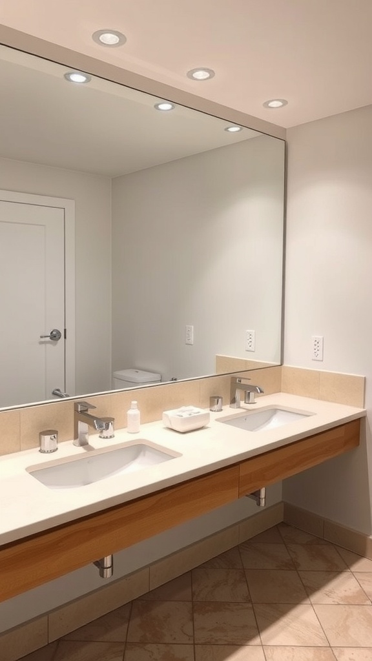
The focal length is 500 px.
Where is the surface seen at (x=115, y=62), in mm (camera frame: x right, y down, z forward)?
(-274, -1039, 1940)

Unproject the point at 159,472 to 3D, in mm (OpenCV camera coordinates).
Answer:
(-83, 441, 1561)

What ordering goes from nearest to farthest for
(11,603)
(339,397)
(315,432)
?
(11,603)
(315,432)
(339,397)

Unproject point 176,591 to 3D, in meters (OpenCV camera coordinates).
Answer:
(-0.04, 1.16, 2.22)

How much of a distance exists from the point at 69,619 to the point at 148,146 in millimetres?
1946

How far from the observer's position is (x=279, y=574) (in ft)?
7.73

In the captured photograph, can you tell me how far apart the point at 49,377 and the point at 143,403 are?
0.45m

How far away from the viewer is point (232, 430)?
2.04m

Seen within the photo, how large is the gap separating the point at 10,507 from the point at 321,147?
7.18 feet

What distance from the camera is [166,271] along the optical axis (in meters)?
2.29

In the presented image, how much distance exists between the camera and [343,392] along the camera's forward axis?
251cm

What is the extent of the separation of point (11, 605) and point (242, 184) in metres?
2.10

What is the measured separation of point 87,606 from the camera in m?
1.98

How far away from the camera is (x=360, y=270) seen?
2416 millimetres

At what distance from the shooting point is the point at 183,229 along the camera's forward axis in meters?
2.36

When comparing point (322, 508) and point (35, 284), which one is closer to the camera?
point (35, 284)

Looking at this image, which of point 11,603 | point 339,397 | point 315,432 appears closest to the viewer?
point 11,603

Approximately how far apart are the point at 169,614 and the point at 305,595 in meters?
0.60

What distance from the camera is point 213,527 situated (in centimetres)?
250

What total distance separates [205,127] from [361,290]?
1.07m

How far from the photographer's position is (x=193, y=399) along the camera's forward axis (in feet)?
7.80

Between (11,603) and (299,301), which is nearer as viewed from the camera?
(11,603)

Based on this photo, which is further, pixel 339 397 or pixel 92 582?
pixel 339 397
